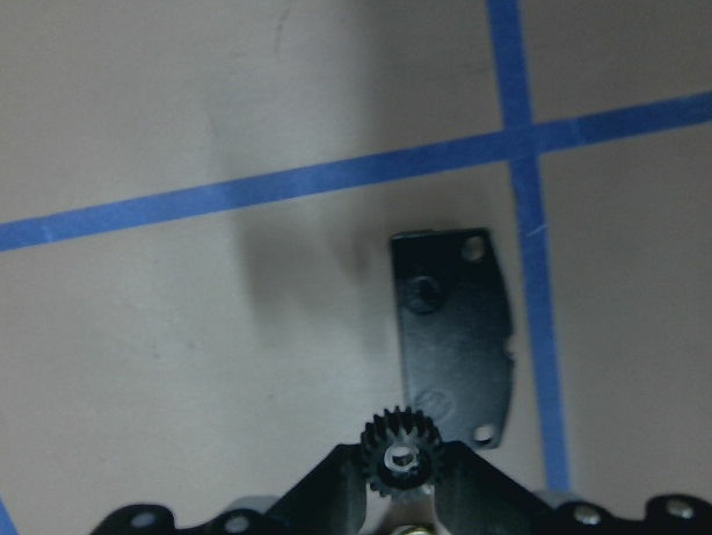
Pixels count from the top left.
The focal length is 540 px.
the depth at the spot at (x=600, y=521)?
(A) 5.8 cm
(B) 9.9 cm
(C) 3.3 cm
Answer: (B)
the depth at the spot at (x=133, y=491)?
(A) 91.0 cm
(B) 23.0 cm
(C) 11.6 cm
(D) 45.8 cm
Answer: (B)
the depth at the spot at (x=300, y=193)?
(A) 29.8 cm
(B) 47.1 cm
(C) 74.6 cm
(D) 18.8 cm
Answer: (D)
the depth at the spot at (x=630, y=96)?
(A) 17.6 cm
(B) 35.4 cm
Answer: (A)
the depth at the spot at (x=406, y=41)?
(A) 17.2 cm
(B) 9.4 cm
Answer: (A)
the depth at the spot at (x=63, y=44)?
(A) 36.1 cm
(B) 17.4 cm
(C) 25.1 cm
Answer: (B)
